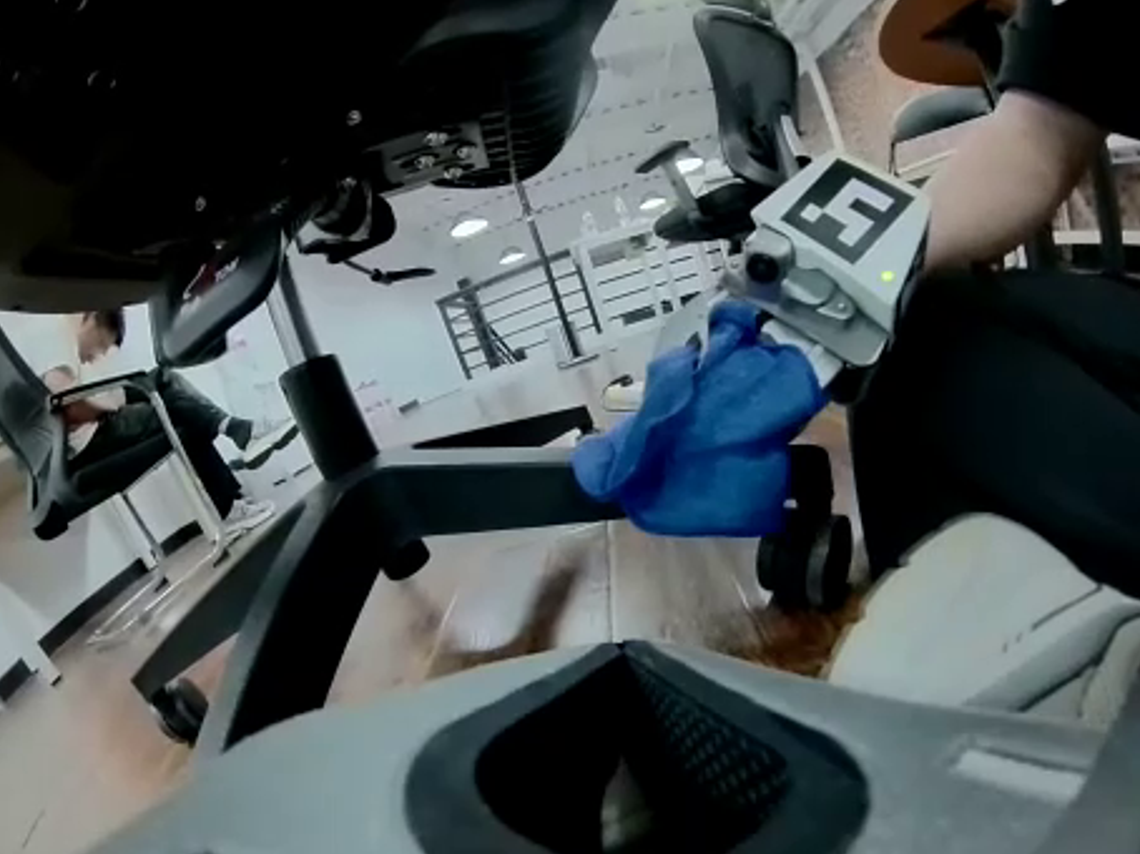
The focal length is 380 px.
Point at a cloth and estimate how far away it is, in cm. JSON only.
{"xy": [701, 433], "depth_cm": 16.5}
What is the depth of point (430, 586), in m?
0.380
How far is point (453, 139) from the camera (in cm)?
16.7
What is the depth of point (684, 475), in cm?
17.3
